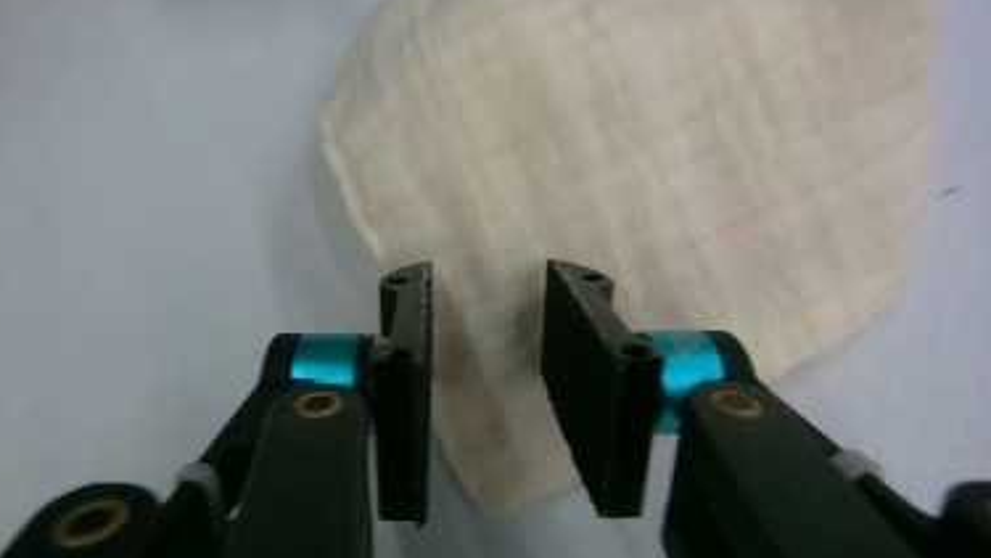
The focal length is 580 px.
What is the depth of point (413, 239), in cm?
13.4
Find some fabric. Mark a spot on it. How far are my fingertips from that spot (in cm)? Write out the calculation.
Where the fingertips would meet: at (475, 323), depth ≈ 11.2 cm
Fabric: at (661, 128), depth ≈ 14.3 cm
Ahead = object depth - fingertip depth = 14.3 - 11.2 = 3.1 cm
Right of the fingertips ≈ 4.9 cm
Down from the fingertips ≈ -4.7 cm
Total distance = sqrt(ahead^2 + right^2 + down^2) = sqrt(3.1^2 + 4.9^2 + (-4.7)^2) = 7.5 cm
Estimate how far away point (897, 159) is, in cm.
13.8
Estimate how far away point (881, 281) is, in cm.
12.3
